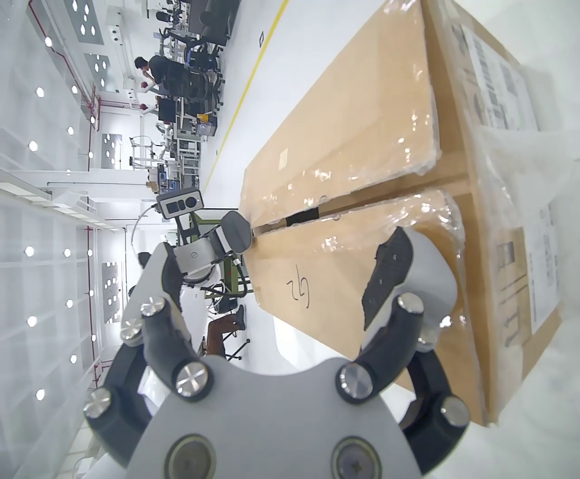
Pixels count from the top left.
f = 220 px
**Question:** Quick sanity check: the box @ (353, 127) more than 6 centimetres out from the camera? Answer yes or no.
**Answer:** yes

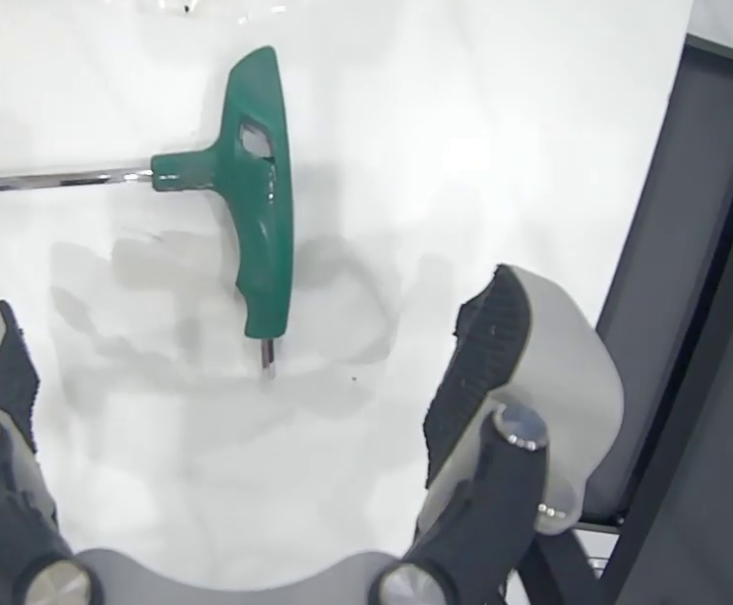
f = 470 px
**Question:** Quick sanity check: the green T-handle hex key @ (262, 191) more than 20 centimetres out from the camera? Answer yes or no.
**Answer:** no

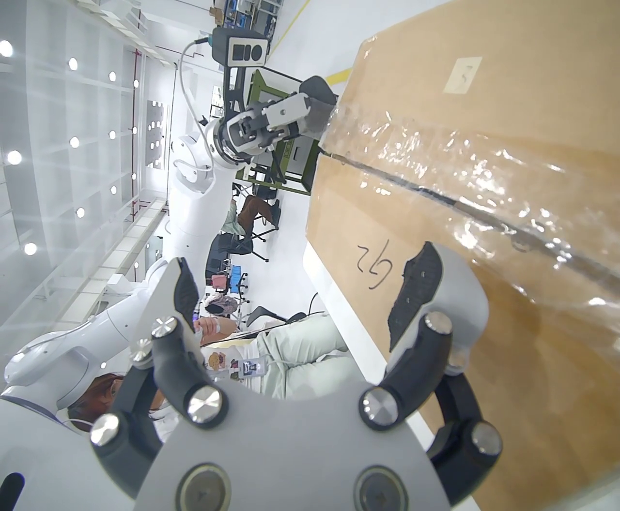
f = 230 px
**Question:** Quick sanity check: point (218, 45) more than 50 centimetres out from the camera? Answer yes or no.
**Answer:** no

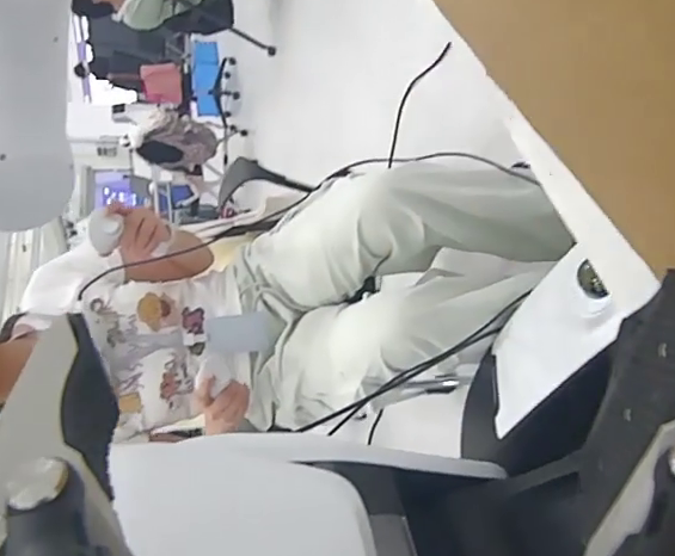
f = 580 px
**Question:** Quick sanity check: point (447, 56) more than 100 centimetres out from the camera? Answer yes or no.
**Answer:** yes

